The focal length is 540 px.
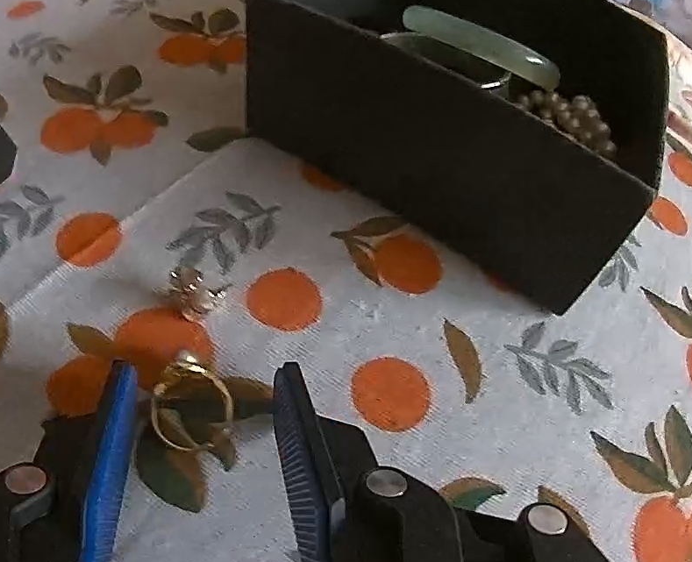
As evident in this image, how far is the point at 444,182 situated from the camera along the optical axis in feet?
0.503

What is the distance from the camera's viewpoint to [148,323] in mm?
137

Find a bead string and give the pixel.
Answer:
(571,118)

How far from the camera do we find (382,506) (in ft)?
0.258

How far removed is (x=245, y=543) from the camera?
111 mm

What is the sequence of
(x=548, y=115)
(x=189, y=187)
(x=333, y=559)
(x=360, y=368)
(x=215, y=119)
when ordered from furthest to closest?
(x=548, y=115)
(x=215, y=119)
(x=189, y=187)
(x=360, y=368)
(x=333, y=559)

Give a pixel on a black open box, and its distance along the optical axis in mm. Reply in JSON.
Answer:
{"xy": [454, 111], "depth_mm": 135}

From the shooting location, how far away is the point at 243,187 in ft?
0.558

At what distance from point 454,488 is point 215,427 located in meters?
0.062

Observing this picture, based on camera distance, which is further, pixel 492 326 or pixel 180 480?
pixel 492 326

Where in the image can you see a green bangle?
(488, 40)

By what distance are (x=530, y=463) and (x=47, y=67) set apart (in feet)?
0.766

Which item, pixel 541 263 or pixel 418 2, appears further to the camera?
pixel 418 2

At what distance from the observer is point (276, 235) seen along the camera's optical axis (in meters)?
0.161

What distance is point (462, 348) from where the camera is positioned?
0.151 m

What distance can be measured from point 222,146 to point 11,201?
0.075 metres

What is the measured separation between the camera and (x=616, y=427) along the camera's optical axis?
0.476 feet

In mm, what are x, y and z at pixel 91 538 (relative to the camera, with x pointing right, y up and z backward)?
(-33, -37, -64)

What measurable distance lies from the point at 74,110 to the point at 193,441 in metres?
0.136

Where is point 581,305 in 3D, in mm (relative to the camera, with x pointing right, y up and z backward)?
(79, -9, -168)
